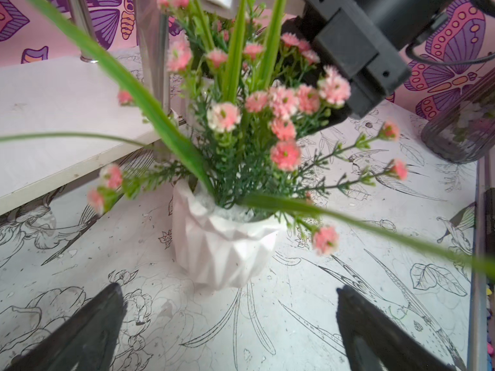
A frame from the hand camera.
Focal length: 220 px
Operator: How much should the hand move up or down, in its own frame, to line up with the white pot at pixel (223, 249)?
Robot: down 2.3 cm
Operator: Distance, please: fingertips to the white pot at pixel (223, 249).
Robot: 5.4 cm
